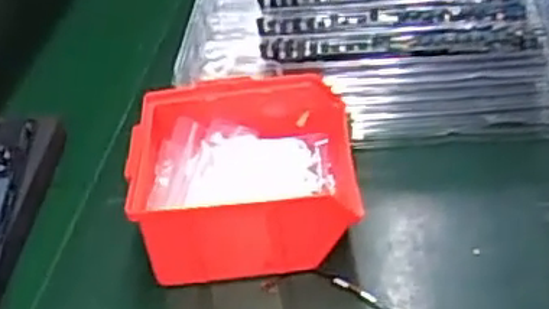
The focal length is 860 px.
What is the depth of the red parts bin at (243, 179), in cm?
54.5
